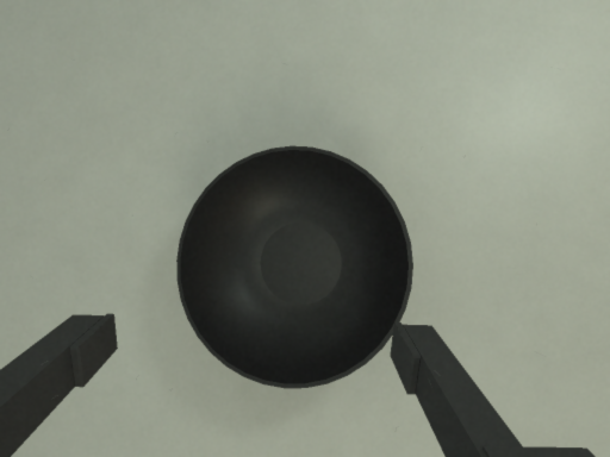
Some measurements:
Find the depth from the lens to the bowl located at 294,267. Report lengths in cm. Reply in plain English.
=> From the viewpoint of this photo, the bowl located at 294,267 is 28.7 centimeters away.
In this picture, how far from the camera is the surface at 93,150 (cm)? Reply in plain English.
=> Relative to the camera, the surface at 93,150 sits at a depth of 33.6 centimeters.
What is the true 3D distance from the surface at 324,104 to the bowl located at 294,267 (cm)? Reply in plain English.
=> A string stretched from the surface at 324,104 to the bowl located at 294,267 would measure 14.7 centimeters.
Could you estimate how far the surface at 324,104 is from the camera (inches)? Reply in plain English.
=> The surface at 324,104 sits 11.9 inches from the camera.
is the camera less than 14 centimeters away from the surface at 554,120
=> No
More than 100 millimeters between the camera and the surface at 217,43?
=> Yes
